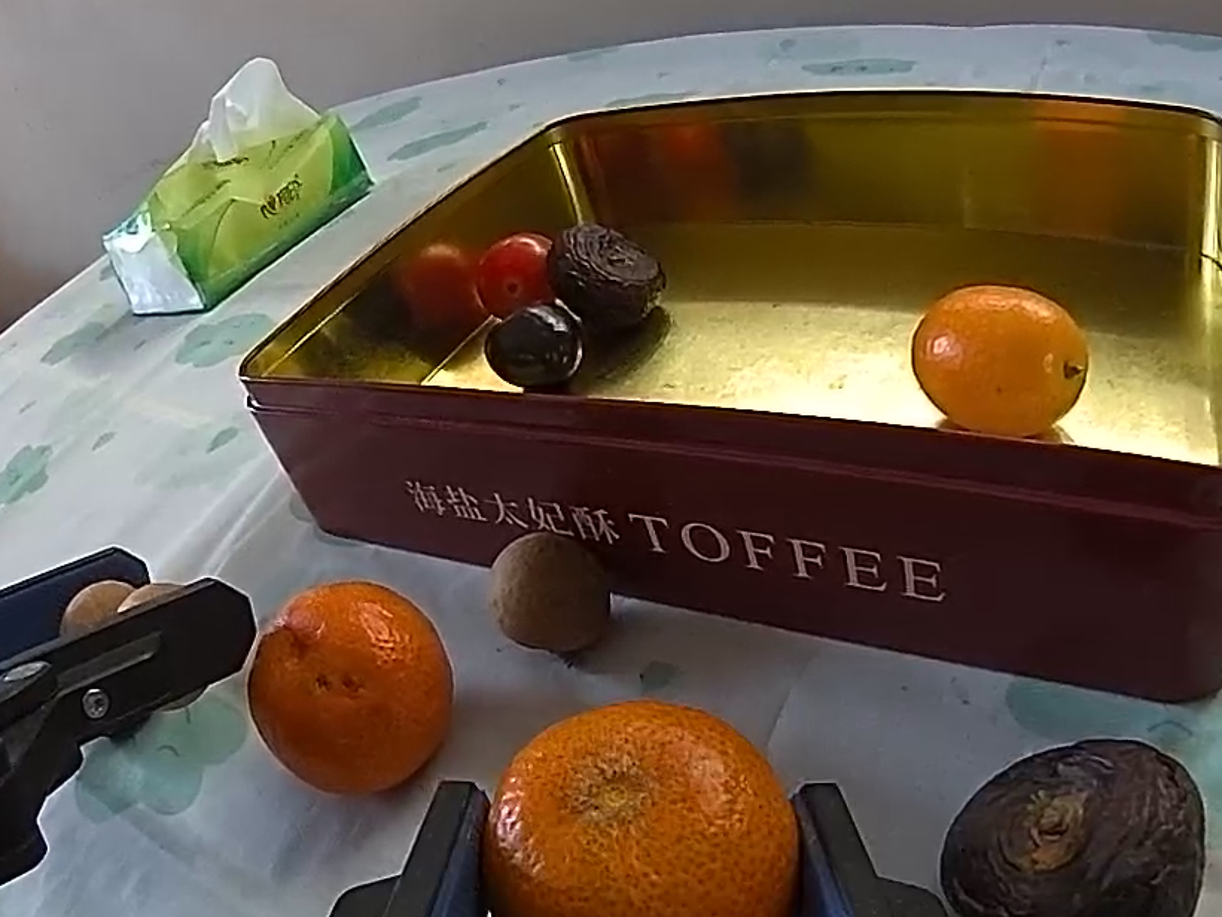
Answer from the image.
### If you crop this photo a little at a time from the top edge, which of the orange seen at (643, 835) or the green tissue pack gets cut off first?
The green tissue pack.

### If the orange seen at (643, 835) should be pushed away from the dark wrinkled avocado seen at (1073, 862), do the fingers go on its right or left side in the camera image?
Right.

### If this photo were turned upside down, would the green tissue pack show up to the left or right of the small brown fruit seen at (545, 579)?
Right.

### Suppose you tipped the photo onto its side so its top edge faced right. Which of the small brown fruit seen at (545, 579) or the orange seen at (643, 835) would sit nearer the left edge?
The orange.

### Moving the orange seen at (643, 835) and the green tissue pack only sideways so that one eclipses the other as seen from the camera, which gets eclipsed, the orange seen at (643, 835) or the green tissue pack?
The green tissue pack.

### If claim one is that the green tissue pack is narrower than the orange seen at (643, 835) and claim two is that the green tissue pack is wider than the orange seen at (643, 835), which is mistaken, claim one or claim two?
Claim one.

